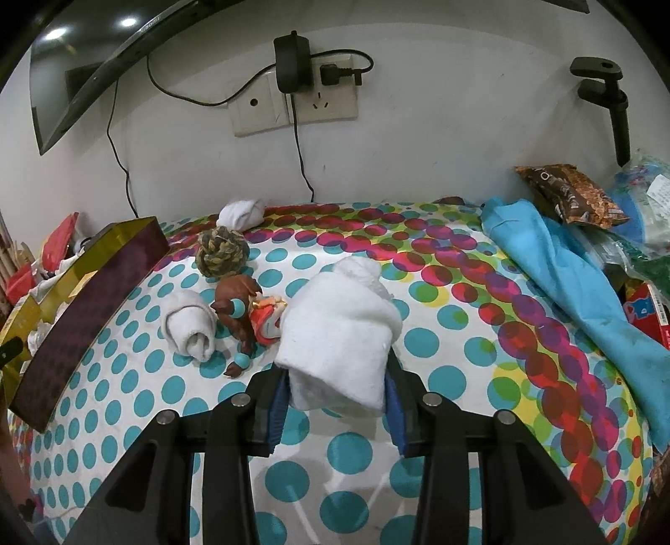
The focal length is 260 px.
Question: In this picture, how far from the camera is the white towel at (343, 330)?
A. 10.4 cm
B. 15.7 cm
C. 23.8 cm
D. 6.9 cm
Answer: A

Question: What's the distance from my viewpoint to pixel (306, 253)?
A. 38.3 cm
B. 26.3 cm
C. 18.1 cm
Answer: B

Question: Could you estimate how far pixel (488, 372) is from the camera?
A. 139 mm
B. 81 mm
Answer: A

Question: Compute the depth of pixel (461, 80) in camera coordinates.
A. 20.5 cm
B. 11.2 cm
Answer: A

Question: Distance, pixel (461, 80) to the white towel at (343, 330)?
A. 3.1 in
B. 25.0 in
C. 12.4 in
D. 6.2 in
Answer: C

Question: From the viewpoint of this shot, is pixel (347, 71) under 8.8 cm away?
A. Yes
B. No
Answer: B

